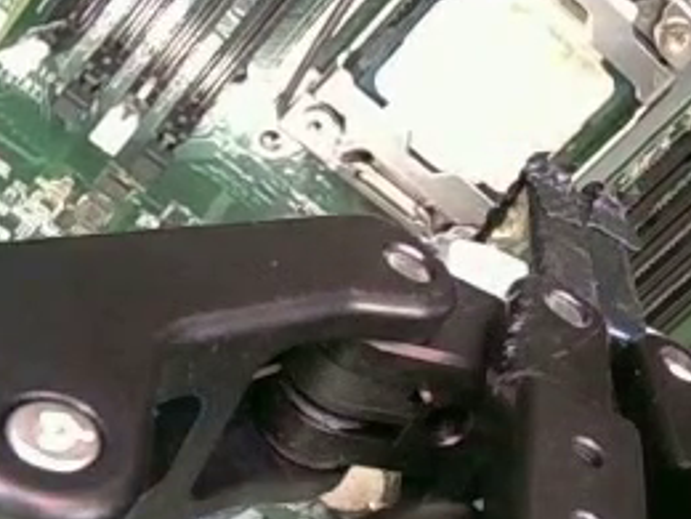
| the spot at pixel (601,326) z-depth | 12.2 cm. |
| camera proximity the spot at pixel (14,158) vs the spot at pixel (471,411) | The spot at pixel (471,411). |
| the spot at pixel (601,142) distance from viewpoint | 24.2 cm. |
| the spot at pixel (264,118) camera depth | 25.2 cm. |
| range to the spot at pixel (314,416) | 10.7 cm. |
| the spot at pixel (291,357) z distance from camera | 10.6 cm. |
